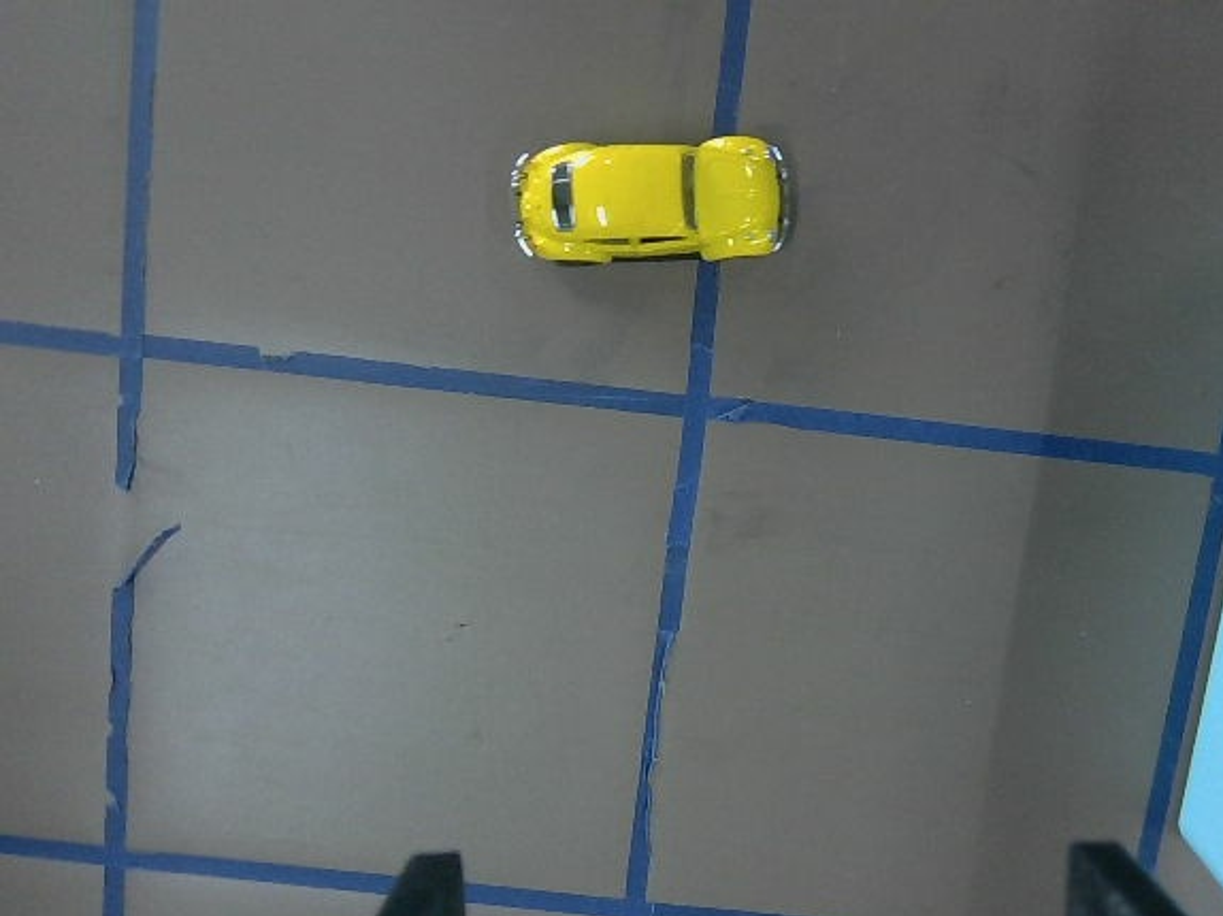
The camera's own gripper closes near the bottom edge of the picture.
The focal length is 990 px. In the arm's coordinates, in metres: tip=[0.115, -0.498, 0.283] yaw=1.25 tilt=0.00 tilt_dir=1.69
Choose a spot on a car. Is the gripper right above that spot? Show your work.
Car: at (712, 201)
Where the gripper would land: (714, 582)
Error right in the image ≈ 0.000 m
Error up in the image ≈ 0.159 m
Image right, in the arm's axes = (cos(yaw), sin(yaw)) = (cos(1.25), sin(1.25)) = (0.315, 0.949)
Image up, in the arm's axes = (-sin(yaw), cos(yaw)) = (-0.949, 0.315)
Move = error right × image right + error up × image up = 0.000 × (0.315, 0.949) + 0.159 × (-0.949, 0.315) = (-0.151, 0.050) m
New position = tip + move = (0.115, -0.498) + (-0.151, 0.050) = (-0.036, -0.448) m
Distance to move = √((-0.151)² + 0.050²) = 0.159 m
Lined up (within 0.02 m)? 0.159 ≥ 0.02, so no
